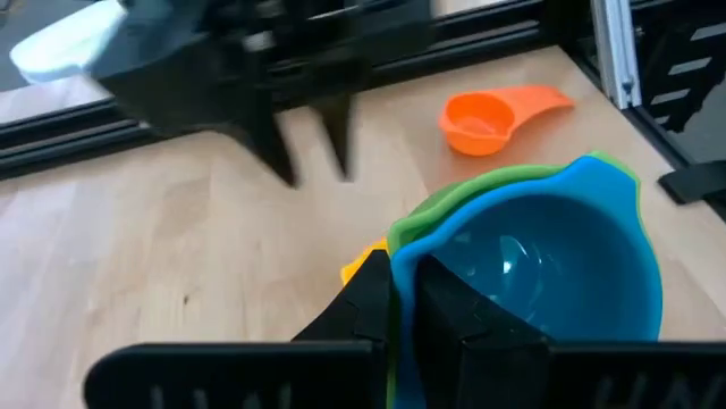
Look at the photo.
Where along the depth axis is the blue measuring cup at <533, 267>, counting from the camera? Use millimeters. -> 116
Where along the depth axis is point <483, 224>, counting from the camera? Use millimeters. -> 113
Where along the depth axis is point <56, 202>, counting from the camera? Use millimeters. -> 353
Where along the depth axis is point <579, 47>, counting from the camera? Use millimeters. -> 378
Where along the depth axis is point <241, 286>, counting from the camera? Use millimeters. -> 271
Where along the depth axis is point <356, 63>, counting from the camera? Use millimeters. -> 162
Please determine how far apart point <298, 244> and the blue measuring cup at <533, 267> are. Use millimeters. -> 200
